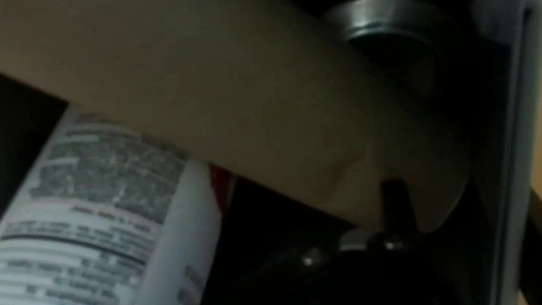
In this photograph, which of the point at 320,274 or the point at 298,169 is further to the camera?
the point at 298,169

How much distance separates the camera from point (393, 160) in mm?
161

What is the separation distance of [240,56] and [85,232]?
5.6 cm

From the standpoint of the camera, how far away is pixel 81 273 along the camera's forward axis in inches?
5.36

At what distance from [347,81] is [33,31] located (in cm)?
7.5

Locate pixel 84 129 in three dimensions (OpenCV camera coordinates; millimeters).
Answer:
(-49, -6, 159)

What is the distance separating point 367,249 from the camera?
0.124 metres

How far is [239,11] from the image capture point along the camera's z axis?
0.131 metres

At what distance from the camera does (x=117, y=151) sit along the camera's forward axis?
0.154 m

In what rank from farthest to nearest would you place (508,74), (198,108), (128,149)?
(128,149)
(198,108)
(508,74)

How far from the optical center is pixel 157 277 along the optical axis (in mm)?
144

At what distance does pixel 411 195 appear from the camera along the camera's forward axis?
167mm

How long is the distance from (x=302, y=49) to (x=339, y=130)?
24 mm

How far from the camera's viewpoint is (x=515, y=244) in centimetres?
13.1

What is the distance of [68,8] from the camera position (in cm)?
11.5

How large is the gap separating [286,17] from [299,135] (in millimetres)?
30

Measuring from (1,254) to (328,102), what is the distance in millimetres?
86

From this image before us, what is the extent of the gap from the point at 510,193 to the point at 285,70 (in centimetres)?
6.2

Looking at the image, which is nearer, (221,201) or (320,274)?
(320,274)

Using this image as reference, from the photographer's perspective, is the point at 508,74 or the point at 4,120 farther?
the point at 4,120

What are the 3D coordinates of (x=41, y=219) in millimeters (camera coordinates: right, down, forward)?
(-54, 16, 144)

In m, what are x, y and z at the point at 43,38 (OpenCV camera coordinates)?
(-0.044, -0.022, 0.118)

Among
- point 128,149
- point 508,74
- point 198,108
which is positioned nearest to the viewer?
point 508,74
